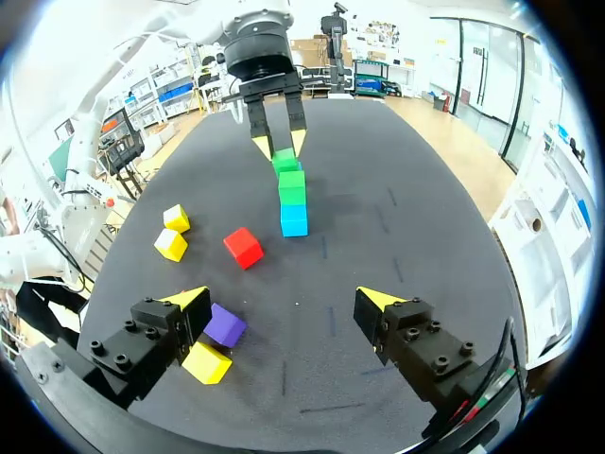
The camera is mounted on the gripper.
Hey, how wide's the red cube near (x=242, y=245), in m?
0.031 m
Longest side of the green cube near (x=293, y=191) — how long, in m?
0.040 m
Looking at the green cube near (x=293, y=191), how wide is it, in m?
0.028 m
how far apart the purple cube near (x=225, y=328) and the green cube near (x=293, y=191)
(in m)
0.158 m
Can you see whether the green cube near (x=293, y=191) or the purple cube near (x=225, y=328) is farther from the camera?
the green cube
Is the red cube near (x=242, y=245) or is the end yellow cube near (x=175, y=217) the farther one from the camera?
the end yellow cube
